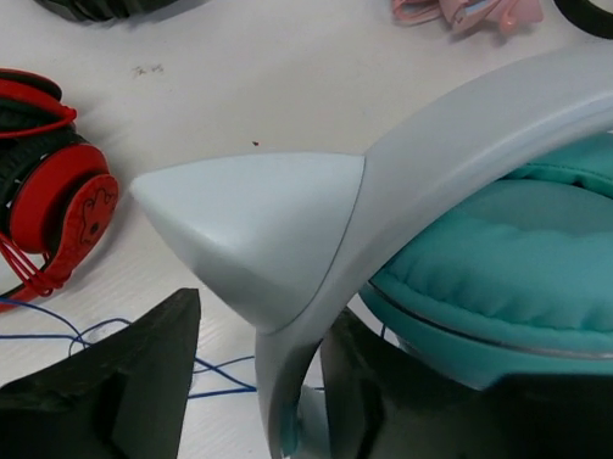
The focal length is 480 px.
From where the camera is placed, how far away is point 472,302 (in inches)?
3.95

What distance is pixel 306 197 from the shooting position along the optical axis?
10.6cm

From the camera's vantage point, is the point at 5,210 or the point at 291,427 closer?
the point at 291,427

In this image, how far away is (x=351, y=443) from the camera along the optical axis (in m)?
0.090

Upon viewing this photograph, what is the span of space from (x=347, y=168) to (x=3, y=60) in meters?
0.401

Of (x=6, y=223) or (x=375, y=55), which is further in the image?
(x=375, y=55)

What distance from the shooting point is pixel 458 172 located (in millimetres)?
92

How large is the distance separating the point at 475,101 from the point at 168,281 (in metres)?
0.308

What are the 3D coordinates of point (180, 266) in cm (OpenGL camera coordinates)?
(-9.9, -2.9, -37.0)

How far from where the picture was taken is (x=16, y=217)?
0.939 feet

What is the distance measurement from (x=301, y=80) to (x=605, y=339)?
14.43 inches

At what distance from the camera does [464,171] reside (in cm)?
9.1

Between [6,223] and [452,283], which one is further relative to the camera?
[6,223]

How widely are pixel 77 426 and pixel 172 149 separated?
350 mm

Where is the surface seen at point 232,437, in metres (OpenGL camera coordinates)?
(-0.056, -0.156, -0.348)

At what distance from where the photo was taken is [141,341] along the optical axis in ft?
0.326

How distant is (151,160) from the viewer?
1.265 feet

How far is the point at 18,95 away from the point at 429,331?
306 millimetres

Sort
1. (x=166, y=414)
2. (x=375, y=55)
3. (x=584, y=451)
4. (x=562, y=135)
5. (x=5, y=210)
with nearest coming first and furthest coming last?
(x=584, y=451) < (x=562, y=135) < (x=166, y=414) < (x=5, y=210) < (x=375, y=55)

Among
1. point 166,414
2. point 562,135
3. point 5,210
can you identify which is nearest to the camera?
point 562,135

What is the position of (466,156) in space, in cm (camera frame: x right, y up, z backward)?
(3.0, 1.4, -9.2)

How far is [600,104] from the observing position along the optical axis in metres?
0.089
